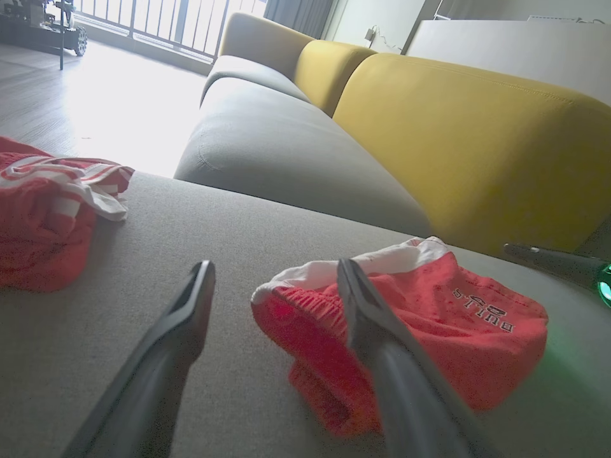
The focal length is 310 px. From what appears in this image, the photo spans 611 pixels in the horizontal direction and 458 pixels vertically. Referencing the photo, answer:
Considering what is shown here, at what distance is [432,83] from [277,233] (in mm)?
793

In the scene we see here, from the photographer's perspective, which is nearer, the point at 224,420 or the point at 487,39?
the point at 224,420

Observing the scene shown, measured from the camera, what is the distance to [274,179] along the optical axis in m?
0.587

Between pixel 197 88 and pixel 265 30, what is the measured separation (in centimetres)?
69.0

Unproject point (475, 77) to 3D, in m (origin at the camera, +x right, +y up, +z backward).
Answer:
(0.407, 0.365, -0.776)

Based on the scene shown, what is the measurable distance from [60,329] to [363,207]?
1.860ft

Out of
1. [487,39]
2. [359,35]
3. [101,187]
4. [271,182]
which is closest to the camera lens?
[101,187]

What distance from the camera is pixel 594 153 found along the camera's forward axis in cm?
59.9

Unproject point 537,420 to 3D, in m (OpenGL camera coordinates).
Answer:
(0.176, -0.145, -0.251)

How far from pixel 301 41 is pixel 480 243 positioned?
7.171ft

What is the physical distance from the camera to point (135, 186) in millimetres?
319

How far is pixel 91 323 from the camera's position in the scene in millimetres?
176

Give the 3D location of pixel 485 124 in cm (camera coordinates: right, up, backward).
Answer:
(37.7, 22.1, -68.5)

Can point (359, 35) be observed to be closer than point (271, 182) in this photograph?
No

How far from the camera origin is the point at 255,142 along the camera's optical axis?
25.15 inches

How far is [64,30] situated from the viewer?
6.152 ft

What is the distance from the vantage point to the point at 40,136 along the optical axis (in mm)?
1007

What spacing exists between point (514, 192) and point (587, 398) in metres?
0.430

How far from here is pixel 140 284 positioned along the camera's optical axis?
21.2cm

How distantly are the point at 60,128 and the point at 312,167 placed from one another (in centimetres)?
111.4

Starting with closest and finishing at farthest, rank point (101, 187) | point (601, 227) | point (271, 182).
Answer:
1. point (101, 187)
2. point (271, 182)
3. point (601, 227)

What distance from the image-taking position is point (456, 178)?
2.354ft

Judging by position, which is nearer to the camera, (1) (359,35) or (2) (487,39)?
(2) (487,39)
